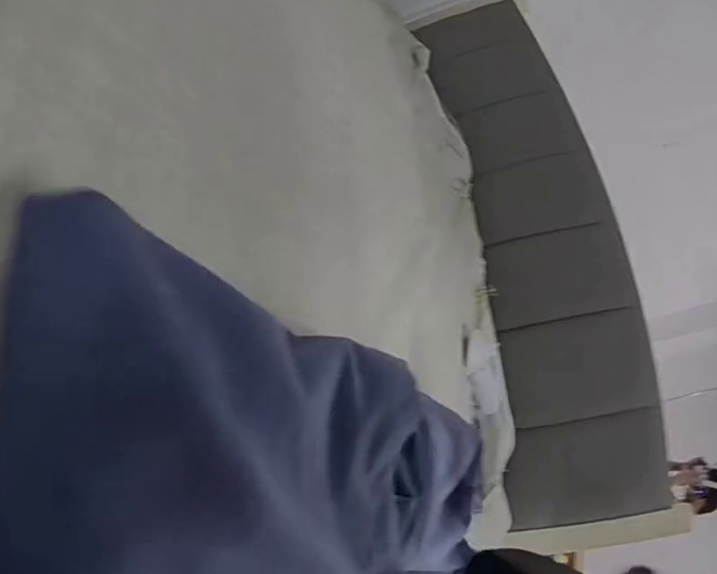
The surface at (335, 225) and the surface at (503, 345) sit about 588 mm from each other.
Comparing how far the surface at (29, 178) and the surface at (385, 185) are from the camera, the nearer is the surface at (29, 178).
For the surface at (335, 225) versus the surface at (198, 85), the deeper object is the surface at (335, 225).
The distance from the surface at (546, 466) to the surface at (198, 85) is 752 mm.
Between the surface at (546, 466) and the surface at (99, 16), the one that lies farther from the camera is the surface at (546, 466).
